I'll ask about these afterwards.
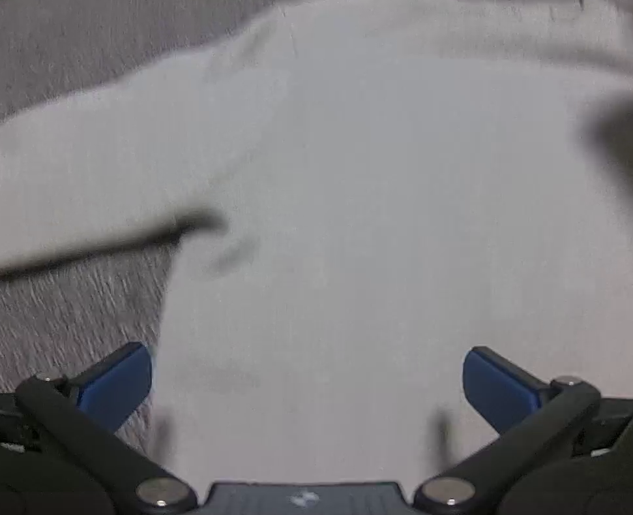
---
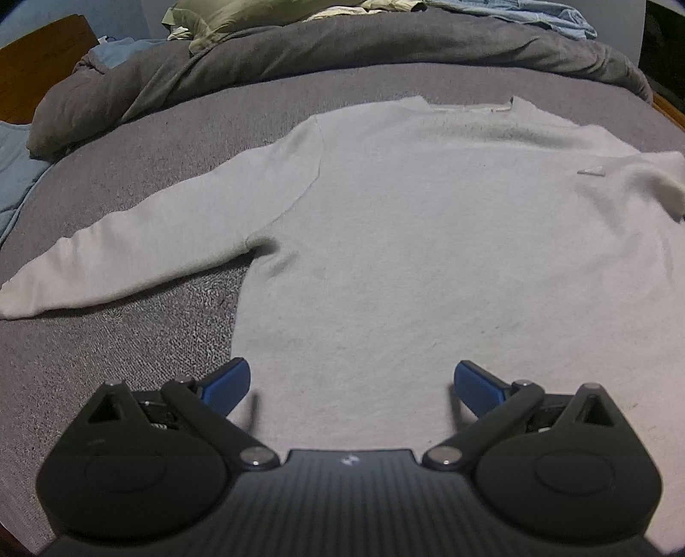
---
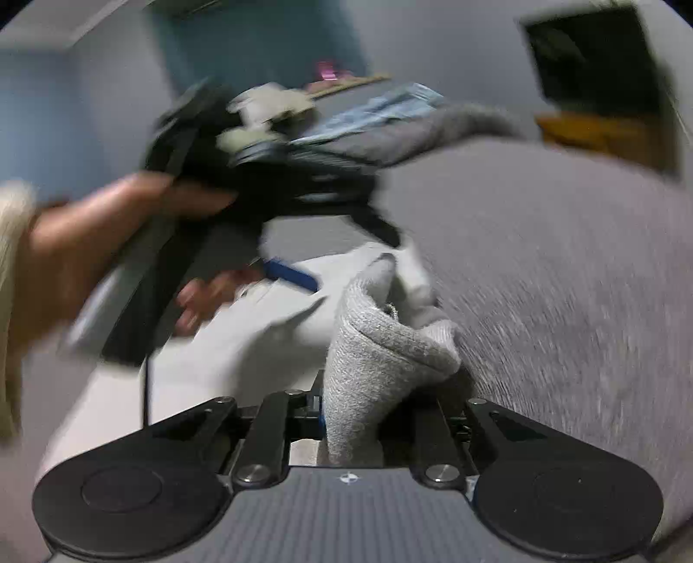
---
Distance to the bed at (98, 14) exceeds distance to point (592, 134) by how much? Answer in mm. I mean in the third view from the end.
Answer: 173
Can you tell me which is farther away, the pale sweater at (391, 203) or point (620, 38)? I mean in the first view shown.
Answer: point (620, 38)
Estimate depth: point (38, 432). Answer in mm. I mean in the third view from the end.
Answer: 79
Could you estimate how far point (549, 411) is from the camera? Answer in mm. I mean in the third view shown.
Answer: 170
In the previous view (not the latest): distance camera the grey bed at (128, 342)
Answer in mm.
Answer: 242
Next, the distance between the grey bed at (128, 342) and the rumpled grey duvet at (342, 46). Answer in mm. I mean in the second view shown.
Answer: 703
